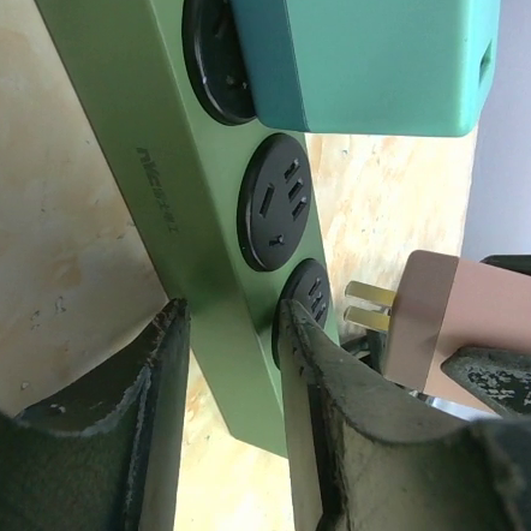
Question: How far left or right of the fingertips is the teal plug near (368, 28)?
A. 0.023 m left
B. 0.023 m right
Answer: B

